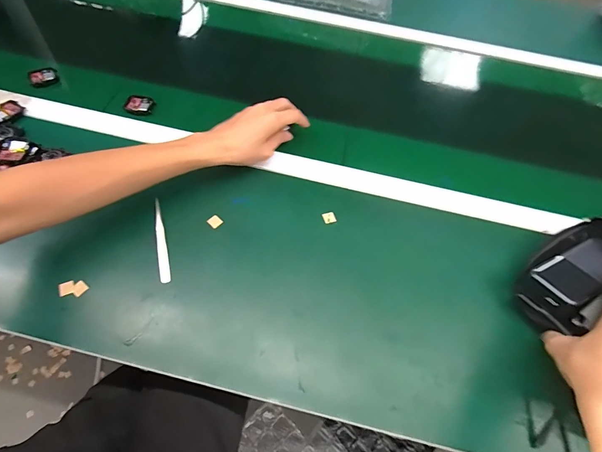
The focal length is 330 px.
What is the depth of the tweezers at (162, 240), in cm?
44.2
